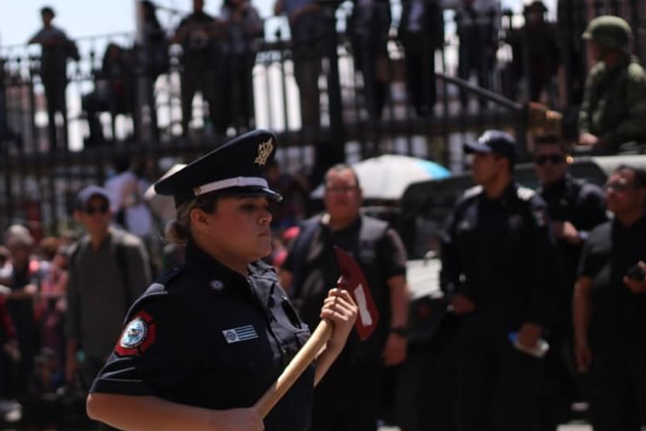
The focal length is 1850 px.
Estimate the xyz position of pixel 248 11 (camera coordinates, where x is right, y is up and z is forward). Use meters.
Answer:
(-0.73, 1.99, 18.05)

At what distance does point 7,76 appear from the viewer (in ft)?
58.6

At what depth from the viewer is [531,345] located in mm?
9212

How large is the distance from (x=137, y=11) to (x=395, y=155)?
11.8 ft

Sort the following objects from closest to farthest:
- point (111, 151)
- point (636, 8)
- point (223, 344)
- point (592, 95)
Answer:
point (223, 344) < point (592, 95) < point (636, 8) < point (111, 151)

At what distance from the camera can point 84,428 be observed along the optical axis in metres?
15.6

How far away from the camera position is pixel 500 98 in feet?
44.2

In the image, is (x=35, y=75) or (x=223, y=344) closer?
(x=223, y=344)

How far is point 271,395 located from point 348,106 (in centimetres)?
1342

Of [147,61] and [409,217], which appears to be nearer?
[409,217]

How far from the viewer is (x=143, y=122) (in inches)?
735

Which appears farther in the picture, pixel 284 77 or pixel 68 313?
pixel 284 77

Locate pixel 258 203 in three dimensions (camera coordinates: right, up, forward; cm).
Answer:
(-16, 3, 463)

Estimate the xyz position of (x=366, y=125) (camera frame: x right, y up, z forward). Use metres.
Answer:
(0.41, 0.85, 17.43)

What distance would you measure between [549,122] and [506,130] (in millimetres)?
4674

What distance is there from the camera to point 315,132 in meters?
17.2

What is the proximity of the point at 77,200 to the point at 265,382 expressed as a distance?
5804 mm

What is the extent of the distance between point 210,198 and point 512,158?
5066mm

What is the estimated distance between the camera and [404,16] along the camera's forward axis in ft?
55.2

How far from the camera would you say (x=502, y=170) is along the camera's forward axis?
373 inches

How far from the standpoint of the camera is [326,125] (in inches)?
699

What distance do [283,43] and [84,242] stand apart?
6.92 meters

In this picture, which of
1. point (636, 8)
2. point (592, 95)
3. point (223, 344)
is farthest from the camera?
point (636, 8)
